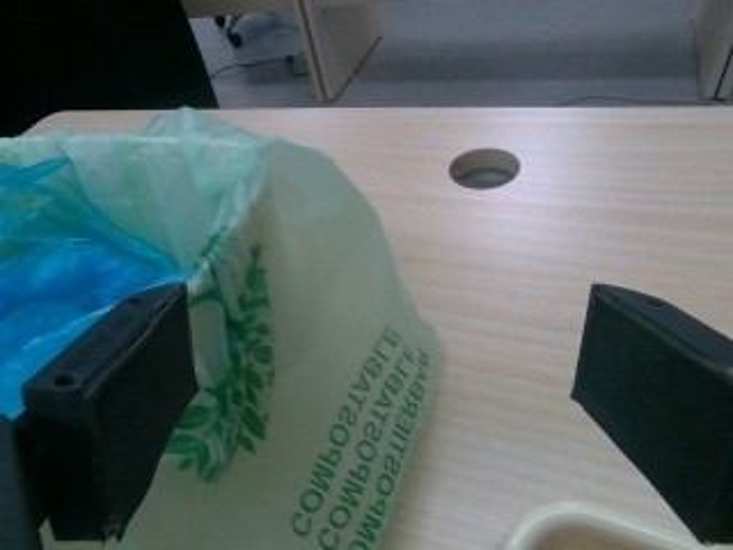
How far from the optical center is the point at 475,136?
0.399 metres

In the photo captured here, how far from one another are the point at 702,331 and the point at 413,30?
2.318m

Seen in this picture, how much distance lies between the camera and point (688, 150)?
344mm

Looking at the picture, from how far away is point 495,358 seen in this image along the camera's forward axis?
0.259 metres

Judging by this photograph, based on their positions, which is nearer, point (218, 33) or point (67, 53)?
point (67, 53)

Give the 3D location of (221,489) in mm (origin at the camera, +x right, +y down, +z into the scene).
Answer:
(-41, 60, 136)

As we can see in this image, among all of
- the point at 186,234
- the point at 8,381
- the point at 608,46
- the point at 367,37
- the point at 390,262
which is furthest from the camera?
the point at 367,37

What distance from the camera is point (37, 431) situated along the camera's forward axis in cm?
6.1

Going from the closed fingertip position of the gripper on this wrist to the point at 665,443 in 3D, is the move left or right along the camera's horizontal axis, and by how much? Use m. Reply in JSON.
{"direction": "right", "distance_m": 0.043}

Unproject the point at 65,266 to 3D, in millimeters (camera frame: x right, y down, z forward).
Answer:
(-120, -3, 190)

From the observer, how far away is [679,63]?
162.2 cm

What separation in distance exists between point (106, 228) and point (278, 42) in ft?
7.767

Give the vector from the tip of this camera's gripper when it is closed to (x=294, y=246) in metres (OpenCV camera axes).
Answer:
(-0.026, -0.016, 0.046)

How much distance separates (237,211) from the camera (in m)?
0.139

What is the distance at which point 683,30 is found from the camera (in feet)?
5.782

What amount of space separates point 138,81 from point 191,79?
159 mm

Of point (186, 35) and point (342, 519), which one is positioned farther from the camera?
point (186, 35)

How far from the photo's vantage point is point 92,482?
0.062 metres

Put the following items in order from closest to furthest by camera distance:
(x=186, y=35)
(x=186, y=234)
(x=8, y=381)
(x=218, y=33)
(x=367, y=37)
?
(x=8, y=381), (x=186, y=234), (x=186, y=35), (x=367, y=37), (x=218, y=33)

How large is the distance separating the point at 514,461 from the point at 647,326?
16.1 centimetres

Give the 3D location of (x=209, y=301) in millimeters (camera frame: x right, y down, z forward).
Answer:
(-40, 7, 124)

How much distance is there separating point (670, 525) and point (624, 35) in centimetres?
202.7

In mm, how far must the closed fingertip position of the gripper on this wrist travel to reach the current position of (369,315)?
82

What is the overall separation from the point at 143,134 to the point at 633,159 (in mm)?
312

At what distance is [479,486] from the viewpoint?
218 mm

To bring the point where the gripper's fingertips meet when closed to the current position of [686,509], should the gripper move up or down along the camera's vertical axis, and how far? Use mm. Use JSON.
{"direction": "down", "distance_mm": 28}

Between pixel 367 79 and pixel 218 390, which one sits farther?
pixel 367 79
